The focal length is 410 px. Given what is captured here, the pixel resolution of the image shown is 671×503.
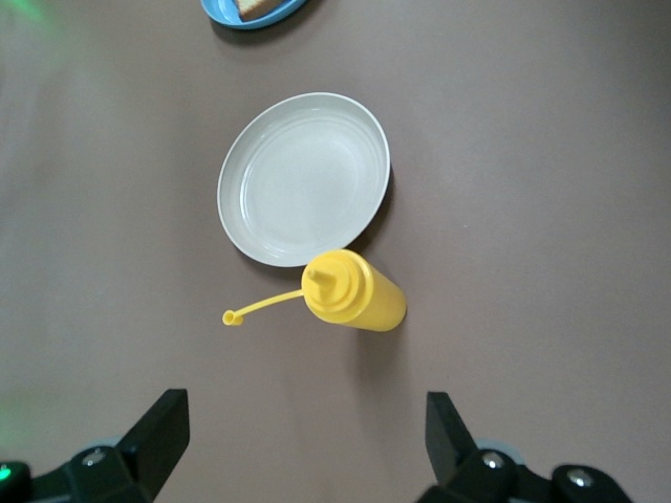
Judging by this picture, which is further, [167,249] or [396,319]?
[167,249]

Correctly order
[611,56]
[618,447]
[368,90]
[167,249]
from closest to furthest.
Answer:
[618,447] → [611,56] → [368,90] → [167,249]

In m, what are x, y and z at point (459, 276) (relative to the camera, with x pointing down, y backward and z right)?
(0.021, -0.368, 0.110)

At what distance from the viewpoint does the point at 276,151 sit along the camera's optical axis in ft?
1.53

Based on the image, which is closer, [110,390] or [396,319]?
[396,319]

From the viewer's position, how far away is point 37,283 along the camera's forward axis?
56.1 centimetres

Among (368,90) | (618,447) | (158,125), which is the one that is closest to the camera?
(618,447)

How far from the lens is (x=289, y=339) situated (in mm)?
409

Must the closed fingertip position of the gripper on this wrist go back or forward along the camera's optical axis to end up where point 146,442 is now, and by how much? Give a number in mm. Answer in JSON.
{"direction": "back", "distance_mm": 48}

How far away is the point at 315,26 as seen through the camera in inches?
20.06

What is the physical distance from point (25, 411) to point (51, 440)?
63 millimetres

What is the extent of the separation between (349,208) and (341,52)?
205 mm

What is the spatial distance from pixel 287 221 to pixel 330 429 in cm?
21.3

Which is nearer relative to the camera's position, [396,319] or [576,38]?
[396,319]

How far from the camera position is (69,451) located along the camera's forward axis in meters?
0.47

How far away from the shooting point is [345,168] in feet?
1.42

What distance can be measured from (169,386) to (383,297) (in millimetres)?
293

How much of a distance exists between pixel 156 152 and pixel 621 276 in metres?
0.55

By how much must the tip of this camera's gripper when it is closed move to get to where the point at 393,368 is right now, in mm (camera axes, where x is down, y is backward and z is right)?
(44, -202, 61)

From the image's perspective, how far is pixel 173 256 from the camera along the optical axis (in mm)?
491

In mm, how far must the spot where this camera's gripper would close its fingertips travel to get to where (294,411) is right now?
244

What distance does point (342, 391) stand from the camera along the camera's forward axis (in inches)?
14.82

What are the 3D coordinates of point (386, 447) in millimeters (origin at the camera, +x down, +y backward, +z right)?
(169, -349, 42)

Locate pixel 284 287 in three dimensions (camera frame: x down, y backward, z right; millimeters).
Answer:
(36, -427, -56)

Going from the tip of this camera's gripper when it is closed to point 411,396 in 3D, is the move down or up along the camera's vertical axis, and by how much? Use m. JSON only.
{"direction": "down", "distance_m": 0.066}

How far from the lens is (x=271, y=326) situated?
1.380 ft

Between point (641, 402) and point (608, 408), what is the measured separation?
0.02 m
